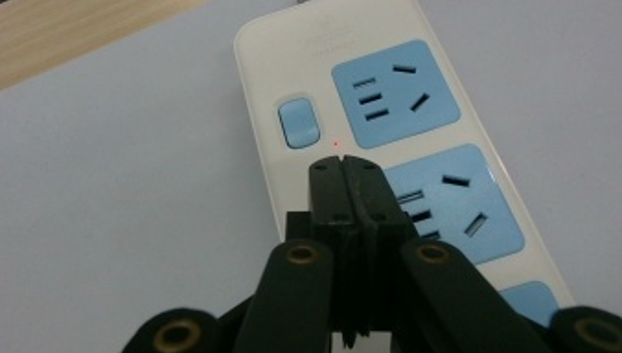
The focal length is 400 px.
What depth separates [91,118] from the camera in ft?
0.60

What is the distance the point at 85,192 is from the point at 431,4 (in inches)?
6.79

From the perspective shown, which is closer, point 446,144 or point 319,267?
point 319,267

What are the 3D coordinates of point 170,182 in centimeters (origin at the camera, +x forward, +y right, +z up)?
(16.5, -5.8, -0.3)

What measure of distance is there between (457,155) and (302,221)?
57 mm

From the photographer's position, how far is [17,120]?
189 millimetres

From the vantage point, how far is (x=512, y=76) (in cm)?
15.9

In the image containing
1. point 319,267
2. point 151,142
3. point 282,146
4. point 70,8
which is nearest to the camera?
point 319,267

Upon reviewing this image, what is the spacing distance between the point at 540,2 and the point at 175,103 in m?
0.17

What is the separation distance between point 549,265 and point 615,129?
0.246ft

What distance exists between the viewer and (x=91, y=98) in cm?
18.7

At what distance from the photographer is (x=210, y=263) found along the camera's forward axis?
0.494 ft

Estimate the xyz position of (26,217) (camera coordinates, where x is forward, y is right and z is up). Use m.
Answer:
(0.169, -0.121, -0.018)

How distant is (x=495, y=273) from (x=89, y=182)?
0.16 meters

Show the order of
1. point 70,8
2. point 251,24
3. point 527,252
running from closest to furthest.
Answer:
point 527,252 < point 251,24 < point 70,8

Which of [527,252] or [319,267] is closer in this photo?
[319,267]

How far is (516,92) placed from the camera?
156 millimetres

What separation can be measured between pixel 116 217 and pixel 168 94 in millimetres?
59

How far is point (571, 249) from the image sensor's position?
0.441ft

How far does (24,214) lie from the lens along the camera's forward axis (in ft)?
0.56

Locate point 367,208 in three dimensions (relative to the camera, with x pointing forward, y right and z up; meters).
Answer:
(0.080, 0.011, -0.006)

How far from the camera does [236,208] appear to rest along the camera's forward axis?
15.7 centimetres

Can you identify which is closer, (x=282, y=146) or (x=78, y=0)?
(x=282, y=146)
